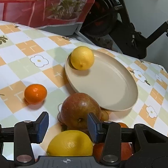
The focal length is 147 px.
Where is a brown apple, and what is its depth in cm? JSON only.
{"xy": [80, 112], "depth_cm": 21.7}
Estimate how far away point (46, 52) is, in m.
0.372
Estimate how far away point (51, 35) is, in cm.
43.9
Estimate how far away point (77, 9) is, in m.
1.117
